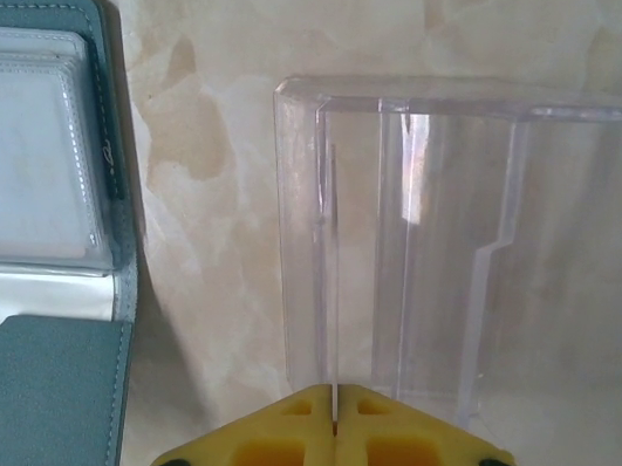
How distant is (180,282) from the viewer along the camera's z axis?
158 mm

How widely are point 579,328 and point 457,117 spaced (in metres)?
0.08

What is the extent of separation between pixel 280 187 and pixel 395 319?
5.8 centimetres

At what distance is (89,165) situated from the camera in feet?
0.44

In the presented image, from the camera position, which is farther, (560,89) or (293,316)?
(293,316)

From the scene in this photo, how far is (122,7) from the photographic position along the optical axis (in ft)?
0.42

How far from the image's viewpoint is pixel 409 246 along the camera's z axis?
14.2 centimetres

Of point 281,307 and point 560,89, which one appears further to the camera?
point 281,307

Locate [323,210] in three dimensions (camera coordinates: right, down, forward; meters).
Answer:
(0.004, -0.007, 0.142)

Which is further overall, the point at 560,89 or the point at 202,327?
the point at 202,327

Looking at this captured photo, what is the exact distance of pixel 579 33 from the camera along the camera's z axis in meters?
0.12

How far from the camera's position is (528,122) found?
0.12 m

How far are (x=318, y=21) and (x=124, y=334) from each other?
0.11 metres

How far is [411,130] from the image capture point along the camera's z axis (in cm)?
12.9

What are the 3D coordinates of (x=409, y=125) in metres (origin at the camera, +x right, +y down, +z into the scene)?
(0.028, -0.030, 0.129)

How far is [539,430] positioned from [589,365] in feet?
0.10

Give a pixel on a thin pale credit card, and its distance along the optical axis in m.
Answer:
(334, 300), 0.153 m

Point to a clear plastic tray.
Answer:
[510,254]

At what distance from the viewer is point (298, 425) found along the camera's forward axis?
7.4 cm
